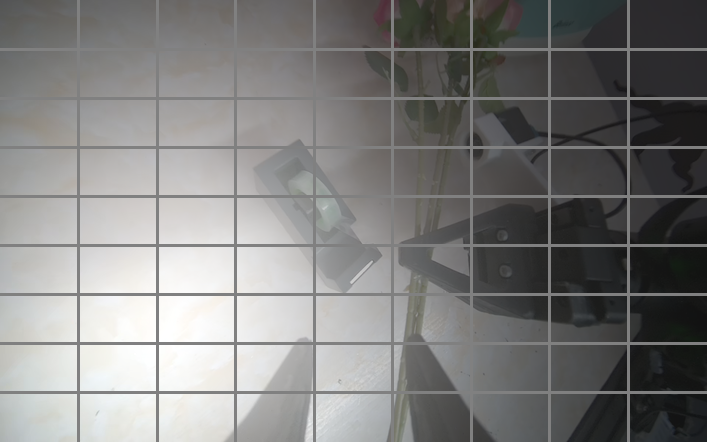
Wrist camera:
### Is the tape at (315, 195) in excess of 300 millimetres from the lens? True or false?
false

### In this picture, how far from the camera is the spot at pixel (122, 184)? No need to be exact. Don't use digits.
one hundred ninety-eight millimetres

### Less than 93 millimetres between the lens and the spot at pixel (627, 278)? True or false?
false

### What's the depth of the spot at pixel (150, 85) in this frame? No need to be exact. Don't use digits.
two hundred seventeen millimetres

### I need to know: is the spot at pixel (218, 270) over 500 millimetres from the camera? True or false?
false

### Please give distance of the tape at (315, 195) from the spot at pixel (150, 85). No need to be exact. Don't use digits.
one hundred eighty-one millimetres

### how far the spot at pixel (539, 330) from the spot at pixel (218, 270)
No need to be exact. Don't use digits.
three hundred ninety-five millimetres

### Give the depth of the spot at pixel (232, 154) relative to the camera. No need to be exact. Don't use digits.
two hundred thirty-two millimetres

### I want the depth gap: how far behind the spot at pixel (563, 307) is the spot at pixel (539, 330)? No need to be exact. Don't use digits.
one hundred ninety-six millimetres

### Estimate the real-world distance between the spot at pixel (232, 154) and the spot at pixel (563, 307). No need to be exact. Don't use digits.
two hundred sixty-eight millimetres

